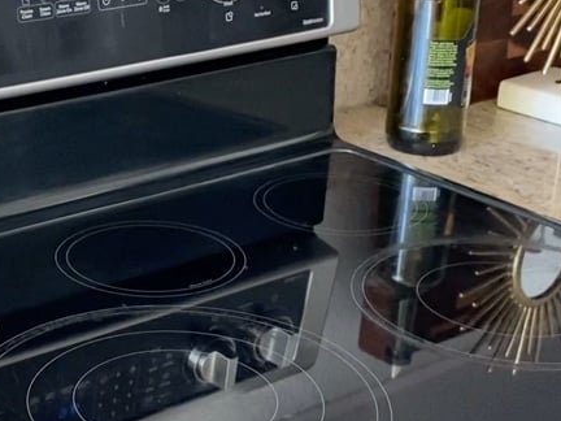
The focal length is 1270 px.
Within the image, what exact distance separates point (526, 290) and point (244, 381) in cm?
28

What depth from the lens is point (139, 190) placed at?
1.14 metres

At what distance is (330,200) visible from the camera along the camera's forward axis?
3.81 ft

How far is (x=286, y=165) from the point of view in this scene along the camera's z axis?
4.04 ft

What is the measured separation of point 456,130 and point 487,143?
6 centimetres

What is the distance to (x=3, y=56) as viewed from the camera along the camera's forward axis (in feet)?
3.21

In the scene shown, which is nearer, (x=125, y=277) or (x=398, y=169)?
(x=125, y=277)

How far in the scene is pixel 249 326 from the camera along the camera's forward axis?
907 millimetres

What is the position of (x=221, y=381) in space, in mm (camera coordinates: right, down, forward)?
(-38, 111, 822)

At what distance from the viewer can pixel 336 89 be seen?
1.38m

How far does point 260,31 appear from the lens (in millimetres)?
1148

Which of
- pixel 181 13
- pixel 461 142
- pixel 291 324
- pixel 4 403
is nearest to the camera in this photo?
pixel 4 403

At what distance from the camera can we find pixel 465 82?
4.08 feet

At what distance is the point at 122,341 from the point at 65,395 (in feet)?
0.29

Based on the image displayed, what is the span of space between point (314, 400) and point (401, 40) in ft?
1.72

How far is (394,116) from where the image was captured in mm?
1277

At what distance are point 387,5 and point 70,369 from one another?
27.7 inches

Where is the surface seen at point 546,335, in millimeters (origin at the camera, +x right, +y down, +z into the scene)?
(188, 90, 920)

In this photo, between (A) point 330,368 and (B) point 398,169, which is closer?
(A) point 330,368

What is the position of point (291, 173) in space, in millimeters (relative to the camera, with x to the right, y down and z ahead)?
(10, -35, 1216)

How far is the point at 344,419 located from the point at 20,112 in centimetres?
40

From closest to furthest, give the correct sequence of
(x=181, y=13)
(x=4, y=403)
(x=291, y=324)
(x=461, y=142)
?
(x=4, y=403) < (x=291, y=324) < (x=181, y=13) < (x=461, y=142)
